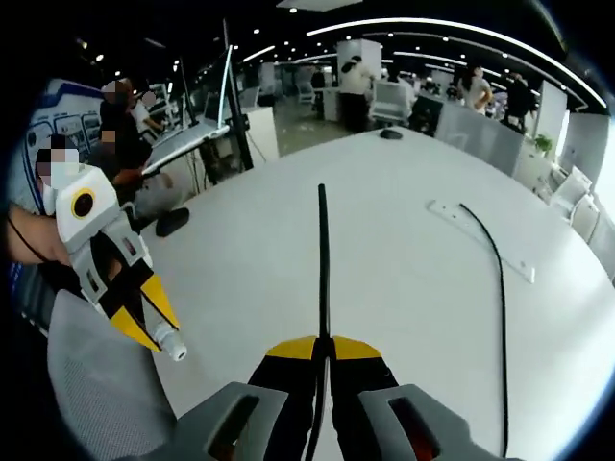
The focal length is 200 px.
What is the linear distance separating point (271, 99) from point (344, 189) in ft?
16.305

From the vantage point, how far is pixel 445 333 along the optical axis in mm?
209

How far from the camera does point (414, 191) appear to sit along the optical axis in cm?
44.3

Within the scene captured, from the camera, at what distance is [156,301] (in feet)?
0.406

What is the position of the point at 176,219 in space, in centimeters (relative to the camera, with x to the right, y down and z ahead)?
(-32.2, -4.5, 38.6)

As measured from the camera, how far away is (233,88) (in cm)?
47.9

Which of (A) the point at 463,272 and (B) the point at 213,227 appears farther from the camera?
(B) the point at 213,227

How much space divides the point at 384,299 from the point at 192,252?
34.6 cm

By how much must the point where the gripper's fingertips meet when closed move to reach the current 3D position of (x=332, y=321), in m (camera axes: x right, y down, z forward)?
(0.015, 0.042, 0.116)

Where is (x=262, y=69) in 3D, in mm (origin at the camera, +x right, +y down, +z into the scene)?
(-1261, -3955, 3406)

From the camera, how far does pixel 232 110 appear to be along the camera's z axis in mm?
531

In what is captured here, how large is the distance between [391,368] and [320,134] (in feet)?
10.590

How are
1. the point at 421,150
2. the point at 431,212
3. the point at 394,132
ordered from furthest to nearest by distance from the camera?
the point at 394,132 > the point at 421,150 > the point at 431,212

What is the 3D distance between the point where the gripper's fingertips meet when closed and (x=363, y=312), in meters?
0.139

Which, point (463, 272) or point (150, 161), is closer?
point (463, 272)

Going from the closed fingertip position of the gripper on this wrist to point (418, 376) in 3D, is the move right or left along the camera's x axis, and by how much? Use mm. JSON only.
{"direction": "right", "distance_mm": 115}

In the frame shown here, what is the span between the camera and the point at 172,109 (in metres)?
2.695

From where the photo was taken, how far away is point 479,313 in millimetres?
217

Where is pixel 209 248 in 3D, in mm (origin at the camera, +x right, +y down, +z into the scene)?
(-200, 18, 344)

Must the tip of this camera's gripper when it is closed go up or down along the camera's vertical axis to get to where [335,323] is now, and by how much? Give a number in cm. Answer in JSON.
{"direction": "down", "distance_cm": 4.4}

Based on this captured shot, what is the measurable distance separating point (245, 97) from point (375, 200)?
251.6 cm

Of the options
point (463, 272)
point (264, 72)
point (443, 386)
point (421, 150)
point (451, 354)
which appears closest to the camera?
point (443, 386)

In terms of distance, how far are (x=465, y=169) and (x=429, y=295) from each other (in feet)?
1.890

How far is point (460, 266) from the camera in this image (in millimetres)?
282

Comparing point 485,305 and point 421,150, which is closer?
point 485,305

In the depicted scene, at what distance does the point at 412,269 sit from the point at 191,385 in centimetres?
35.9

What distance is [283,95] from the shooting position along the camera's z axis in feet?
13.418
